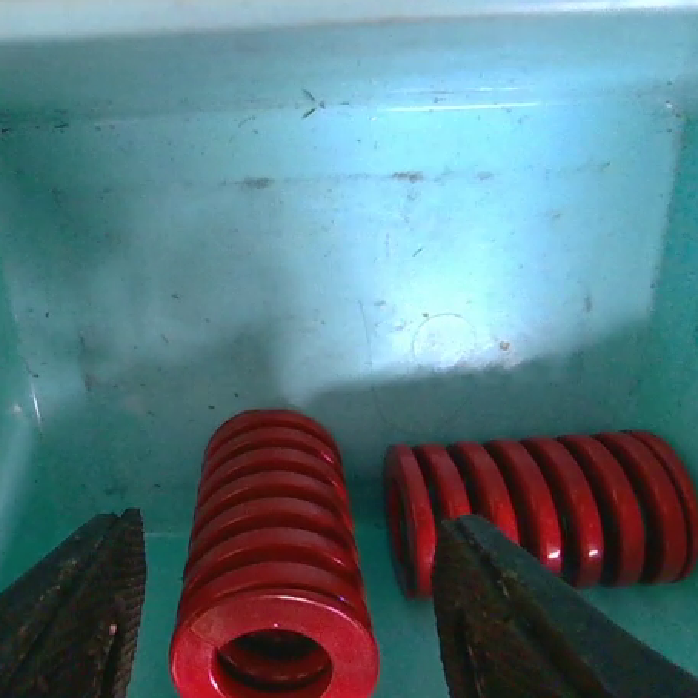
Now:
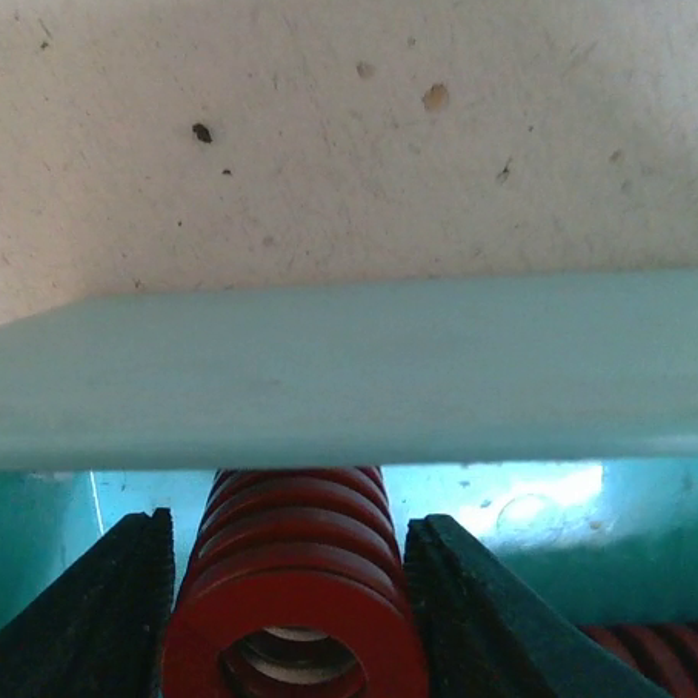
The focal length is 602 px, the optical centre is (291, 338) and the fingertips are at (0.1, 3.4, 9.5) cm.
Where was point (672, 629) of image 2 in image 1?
[576, 440]
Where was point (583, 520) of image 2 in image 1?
[493, 341]
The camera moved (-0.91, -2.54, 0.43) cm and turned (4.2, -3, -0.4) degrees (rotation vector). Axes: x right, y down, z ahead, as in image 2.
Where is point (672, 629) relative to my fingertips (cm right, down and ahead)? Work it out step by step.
Match in image 1: (576, 440)
Lens distortion: small
With the camera's turn undone = (576, 440) rotated by (-4.2, 3, 0.4) degrees = (620, 492)
Shift in y = 492 - 629 = -137 px
Pixels from centre = 492 - 338 = 154 px
Depth = (focal length * move down - pixels from centre * move ahead) / shift = (602 * (-2.54) - 154 * 0.43) / (-137) = (-1529.08 - 66.22) / (-137) = -1595.3 / (-137) = 11.6 cm
Right of the camera ~ 7.4 cm
Down from the camera ~ 5.8 cm
Offset = (right, down, depth) - fingertips = (7.4, 5.8, 11.6) - (0.1, 3.4, 9.5) = (7.3, 2.4, 2.1) cm
Between the fingers? no
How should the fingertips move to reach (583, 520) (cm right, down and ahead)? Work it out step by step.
Match in image 1: (493, 341)
Lens distortion: small
With the camera's turn undone = (493, 341) rotated by (-4.2, 3, 0.4) degrees = (529, 387)
Shift in y = 387 - 520 = -133 px
Pixels from centre = 387 - 338 = 49 px
Depth = (focal length * move down - pixels from centre * move ahead) / shift = (602 * (-2.54) - 49 * 0.43) / (-133) = (-1529.08 - 21.07) / (-133) = -1550.15 / (-133) = 11.7 cm
Right of the camera = (x - centre x) * depth / focal length = (583 - 291) * 11.7 / 602 = 5.7 cm
Down from the camera = (y - centre y) * depth / focal length = (520 - 338) * 11.7 / 602 = 3.5 cm
Offset = (right, down, depth) - fingertips = (5.7, 3.5, 11.7) - (0.1, 3.4, 9.5) = (5.6, 0.1, 2.2) cm
Between the fingers? no
